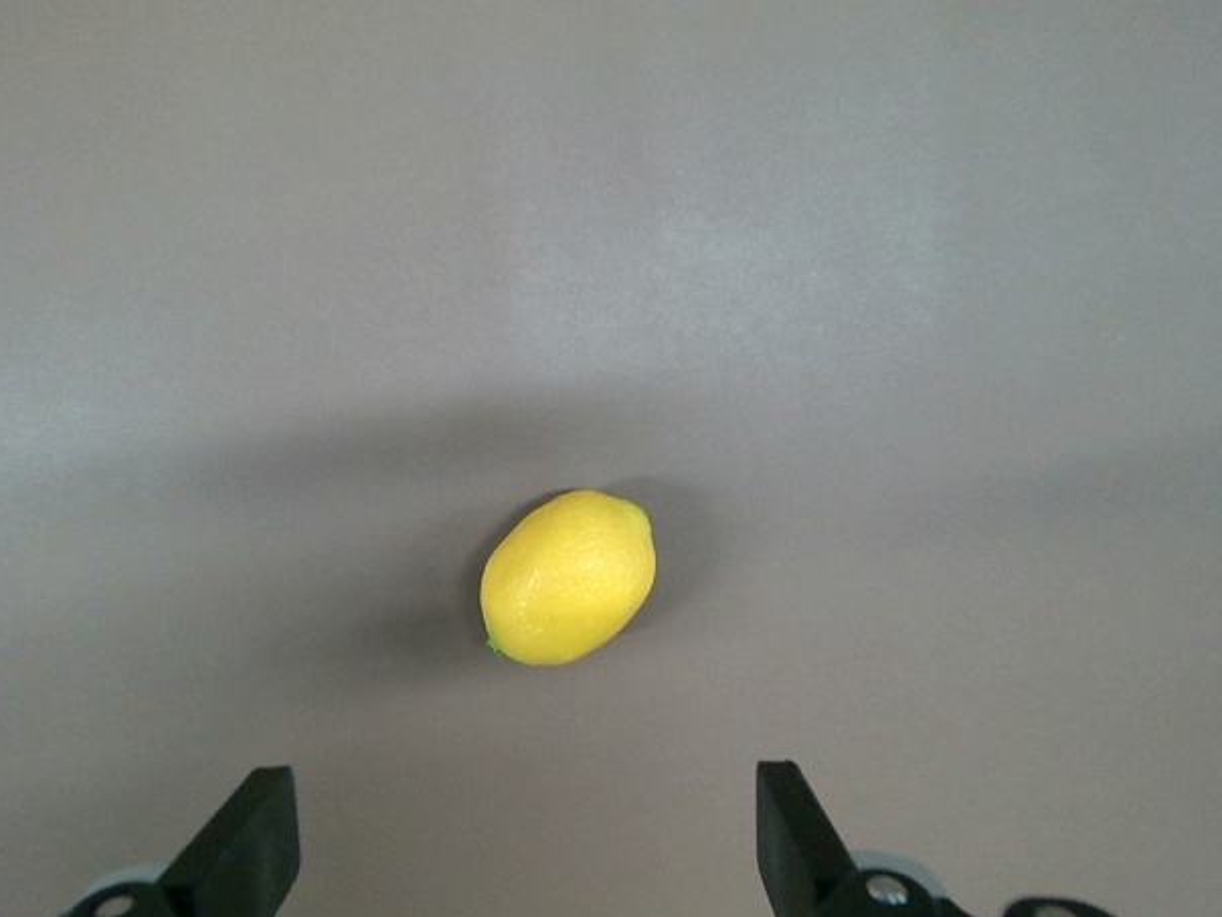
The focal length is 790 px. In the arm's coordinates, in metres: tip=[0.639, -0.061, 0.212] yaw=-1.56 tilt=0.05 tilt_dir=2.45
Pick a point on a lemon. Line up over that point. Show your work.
Lemon: pixel (567, 577)
Going straight down, the gripper lands at: (561, 573)
Offset right in the picture ≈ 0.002 m
Offset up in the picture ≈ -0.002 m
Picture right, in the arm's axes = (cos(yaw), sin(yaw)) = (cos(-1.56), sin(-1.56)) = (0.011, -1.000)
Picture up, in the arm's axes = (-sin(yaw), cos(yaw)) = (1.000, 0.011)
Move = offset right * picture right + offset up * picture up = 0.002 * (0.011, -1.000) + (-0.002) * (1.000, 0.011) = (-0.002, -0.002) m
Target = tip + move = (0.639, -0.061) + (-0.002, -0.002) = (0.637, -0.063) m
Distance to move = sqrt((-0.002)^2 + (-0.002)^2) = 0.003 m
Already lined up (within 0.02 m)? 0.003 < 0.02, so yes
